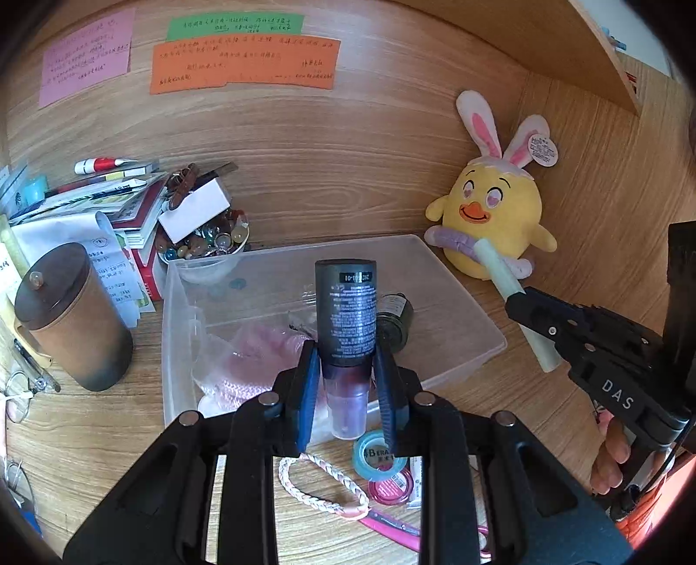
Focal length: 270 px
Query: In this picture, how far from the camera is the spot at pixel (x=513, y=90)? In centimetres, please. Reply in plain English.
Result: The camera sees the spot at pixel (x=513, y=90) at a depth of 29.0cm.
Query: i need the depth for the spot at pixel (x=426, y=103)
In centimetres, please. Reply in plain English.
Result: The depth of the spot at pixel (x=426, y=103) is 29.1cm.
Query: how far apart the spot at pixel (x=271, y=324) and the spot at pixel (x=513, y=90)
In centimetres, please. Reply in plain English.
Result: Going straight from the spot at pixel (x=271, y=324) to the spot at pixel (x=513, y=90) covers 50.0cm.
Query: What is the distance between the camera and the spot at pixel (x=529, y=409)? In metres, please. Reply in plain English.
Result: The distance from the camera to the spot at pixel (x=529, y=409) is 0.226m.
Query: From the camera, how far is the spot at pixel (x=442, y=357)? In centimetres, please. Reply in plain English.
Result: The range from the camera to the spot at pixel (x=442, y=357) is 26.4cm.
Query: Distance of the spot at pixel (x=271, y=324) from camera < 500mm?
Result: yep
